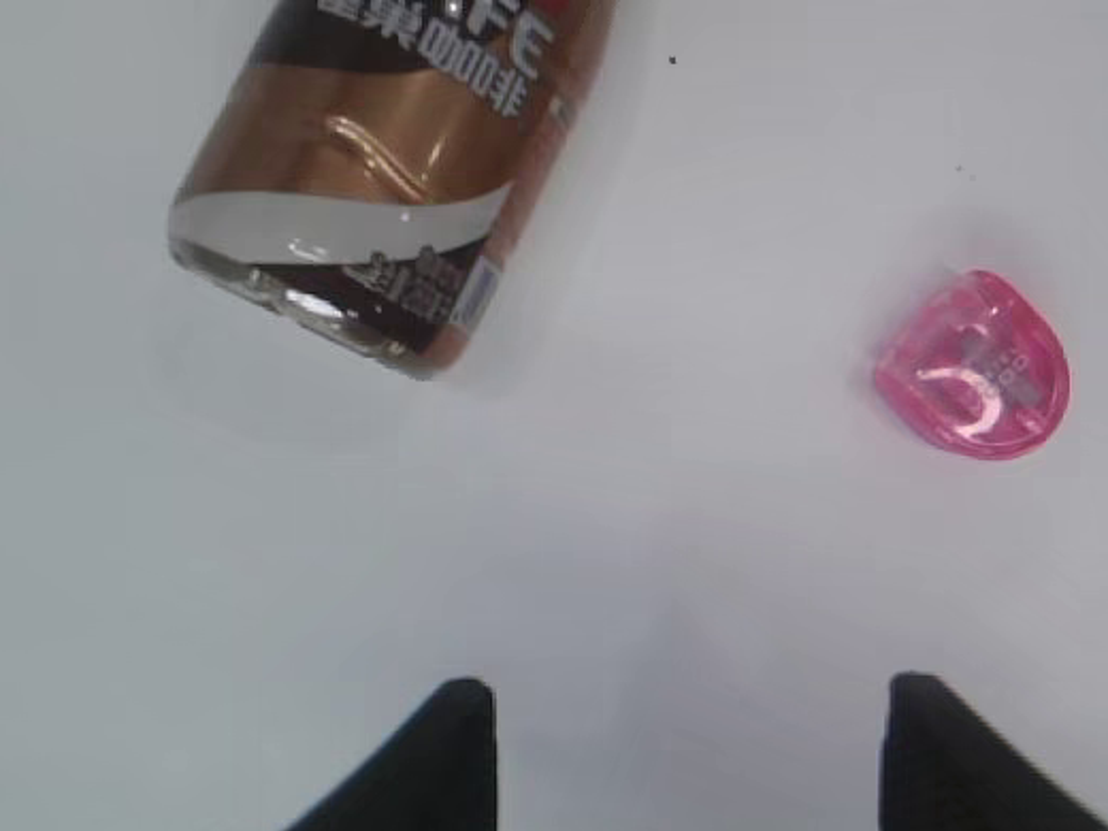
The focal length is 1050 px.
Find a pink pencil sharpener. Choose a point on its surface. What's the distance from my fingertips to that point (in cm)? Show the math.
Where the fingertips would meet: at (693, 752), depth ≈ 12.0 cm
Pink pencil sharpener: at (974, 367), depth ≈ 24.0 cm
Ahead = object depth − fingertip depth = 24.0 − 12.0 = 12.0 cm
Right of the fingertips ≈ 6.6 cm
Down from the fingertips ≈ -5.7 cm
Total distance = √(ahead² + right² + down²) = √(12.0² + 6.6² + (-5.7)²) = 14.8 cm
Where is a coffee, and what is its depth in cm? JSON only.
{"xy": [393, 169], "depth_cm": 17.9}
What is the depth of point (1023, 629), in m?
0.266
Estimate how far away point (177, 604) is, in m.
0.243
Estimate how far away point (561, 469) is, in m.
0.248
